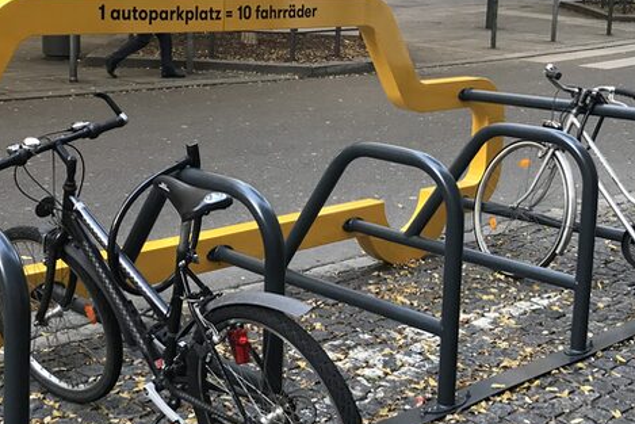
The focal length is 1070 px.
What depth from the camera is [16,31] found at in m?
4.18

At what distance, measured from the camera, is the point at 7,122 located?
1059cm

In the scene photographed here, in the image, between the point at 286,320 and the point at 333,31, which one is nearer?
the point at 286,320

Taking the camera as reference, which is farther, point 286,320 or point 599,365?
point 599,365

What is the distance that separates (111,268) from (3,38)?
3.46 feet

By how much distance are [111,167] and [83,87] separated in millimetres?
4471

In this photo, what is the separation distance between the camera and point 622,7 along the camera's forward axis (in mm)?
26478

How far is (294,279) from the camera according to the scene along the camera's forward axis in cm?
496

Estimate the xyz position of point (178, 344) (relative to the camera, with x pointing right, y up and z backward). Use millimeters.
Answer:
(-467, -442, -3573)

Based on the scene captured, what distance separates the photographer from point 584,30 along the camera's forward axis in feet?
73.6

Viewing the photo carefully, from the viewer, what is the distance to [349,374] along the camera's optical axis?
484 cm

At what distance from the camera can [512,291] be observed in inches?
240

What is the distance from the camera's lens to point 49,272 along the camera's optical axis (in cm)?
425

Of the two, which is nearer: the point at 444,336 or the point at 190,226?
the point at 190,226

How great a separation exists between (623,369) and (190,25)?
99.9 inches

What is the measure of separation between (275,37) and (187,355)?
14.4 metres

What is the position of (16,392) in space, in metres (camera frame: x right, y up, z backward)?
(-0.82, -0.49, -2.89)

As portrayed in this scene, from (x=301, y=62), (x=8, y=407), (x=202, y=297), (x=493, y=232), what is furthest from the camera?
(x=301, y=62)

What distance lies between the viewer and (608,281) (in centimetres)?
635

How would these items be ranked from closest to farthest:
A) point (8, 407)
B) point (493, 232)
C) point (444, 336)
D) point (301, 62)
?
1. point (8, 407)
2. point (444, 336)
3. point (493, 232)
4. point (301, 62)

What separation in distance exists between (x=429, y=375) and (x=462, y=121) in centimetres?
678

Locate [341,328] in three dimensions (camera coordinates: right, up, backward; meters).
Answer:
(0.12, -0.58, -5.38)

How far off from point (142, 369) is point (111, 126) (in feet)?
4.03
